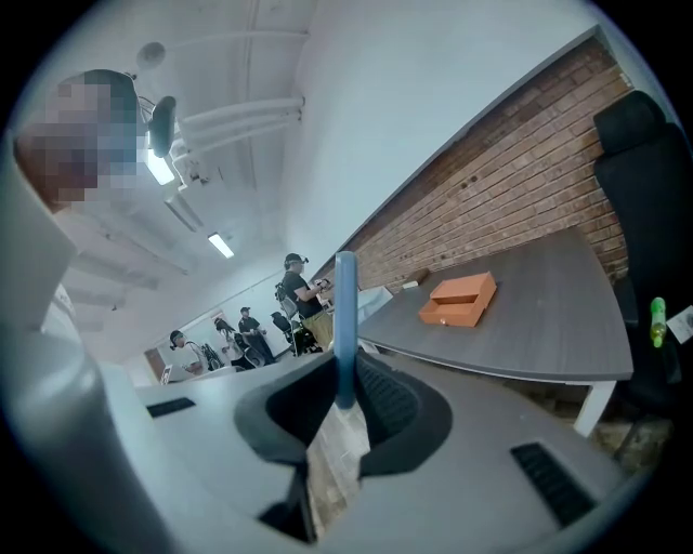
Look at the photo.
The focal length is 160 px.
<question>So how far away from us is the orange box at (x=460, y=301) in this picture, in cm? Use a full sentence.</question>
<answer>The orange box at (x=460, y=301) has a depth from the camera of 55.6cm.</answer>
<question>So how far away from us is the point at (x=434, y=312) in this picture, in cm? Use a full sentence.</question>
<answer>The point at (x=434, y=312) has a depth from the camera of 65.7cm.</answer>
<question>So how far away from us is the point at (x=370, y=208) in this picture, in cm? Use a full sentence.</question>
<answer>The point at (x=370, y=208) has a depth from the camera of 122.9cm.</answer>
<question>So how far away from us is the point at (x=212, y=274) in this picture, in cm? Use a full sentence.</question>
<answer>The point at (x=212, y=274) has a depth from the camera of 351.2cm.</answer>
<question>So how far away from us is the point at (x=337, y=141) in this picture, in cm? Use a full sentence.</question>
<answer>The point at (x=337, y=141) has a depth from the camera of 108.8cm.</answer>
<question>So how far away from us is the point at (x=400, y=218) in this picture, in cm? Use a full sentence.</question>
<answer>The point at (x=400, y=218) has a depth from the camera of 120.1cm.</answer>
